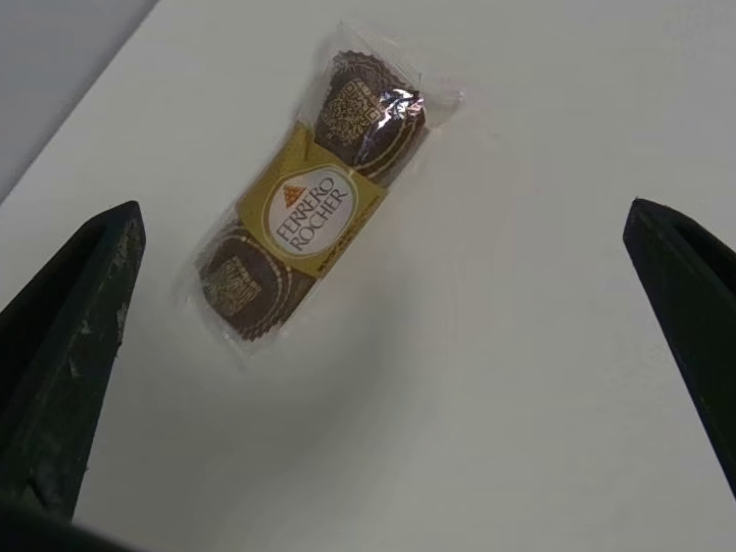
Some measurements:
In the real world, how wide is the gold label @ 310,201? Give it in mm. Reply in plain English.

The width across the gold label @ 310,201 works out to 40mm.

